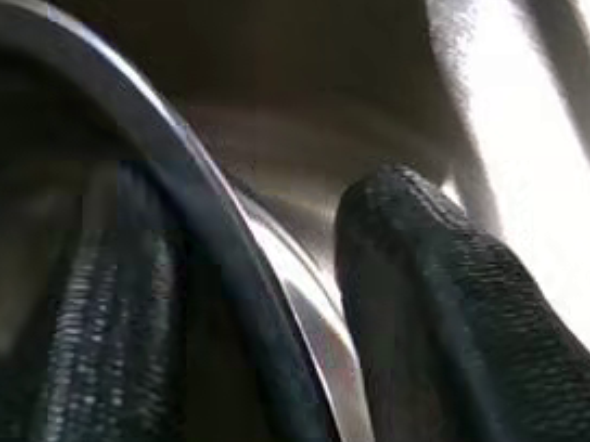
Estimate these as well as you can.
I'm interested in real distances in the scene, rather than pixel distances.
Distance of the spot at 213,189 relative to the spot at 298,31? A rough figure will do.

Approx. 11 inches.

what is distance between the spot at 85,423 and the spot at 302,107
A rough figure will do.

Approx. 13 inches.

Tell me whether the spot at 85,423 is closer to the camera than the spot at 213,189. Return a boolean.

True

